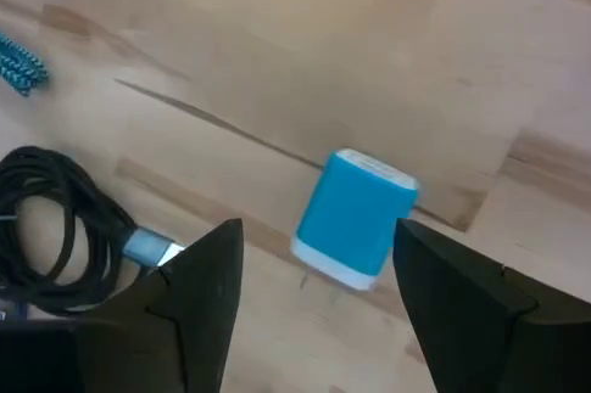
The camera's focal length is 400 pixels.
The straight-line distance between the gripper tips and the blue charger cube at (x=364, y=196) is 41 mm.
